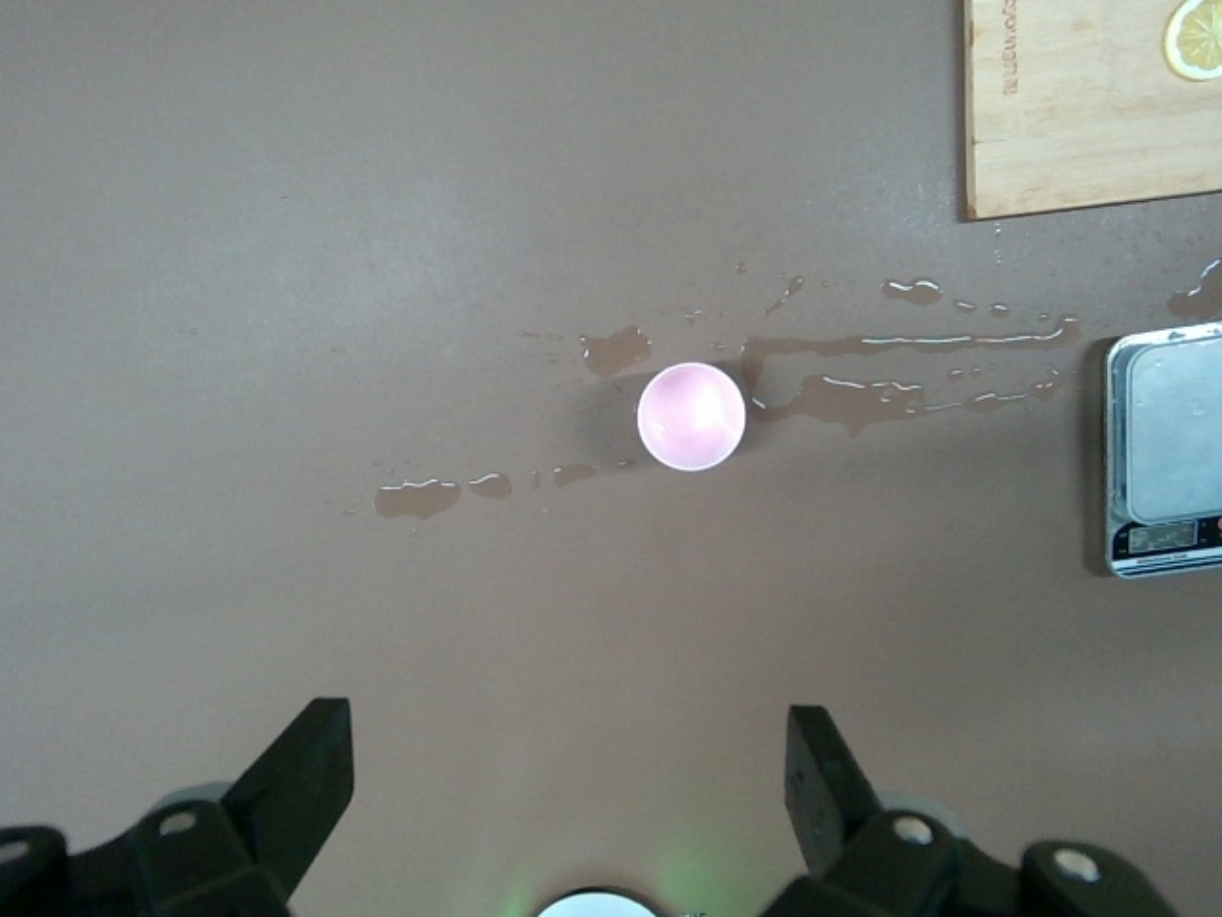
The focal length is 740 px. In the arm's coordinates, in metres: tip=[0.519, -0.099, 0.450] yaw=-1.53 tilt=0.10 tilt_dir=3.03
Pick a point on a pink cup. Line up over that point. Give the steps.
Pink cup: at (690, 411)
Spot straight below the gripper: (612, 441)
Offset right in the picture ≈ 0.059 m
Offset up in the picture ≈ 0.031 m
Picture right, in the arm's axes = (cos(yaw), sin(yaw)) = (cos(-1.53), sin(-1.53)) = (0.041, -0.999)
Picture up, in the arm's axes = (-sin(yaw), cos(yaw)) = (0.999, 0.041)
Move = offset right · picture right + offset up · picture up = 0.059 · (0.041, -0.999) + 0.031 · (0.999, 0.041) = (0.033, -0.058) m
Target = tip + move = (0.519, -0.099) + (0.033, -0.058) = (0.552, -0.157) m
Length of the move = √(0.033² + (-0.058)²) = 0.067 m
Already lined up (within 0.02 m)? 0.067 ≥ 0.02, so no
